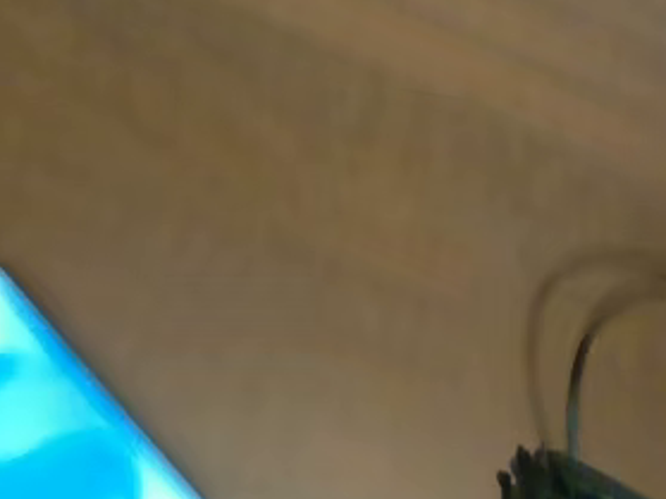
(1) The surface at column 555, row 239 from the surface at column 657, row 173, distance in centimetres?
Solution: about 8.8 centimetres
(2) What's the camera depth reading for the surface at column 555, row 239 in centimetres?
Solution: about 46.7 centimetres
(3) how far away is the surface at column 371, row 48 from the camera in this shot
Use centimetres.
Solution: about 43.3 centimetres
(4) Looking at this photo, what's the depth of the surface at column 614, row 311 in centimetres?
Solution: about 47.8 centimetres
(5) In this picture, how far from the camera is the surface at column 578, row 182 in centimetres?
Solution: about 48.0 centimetres
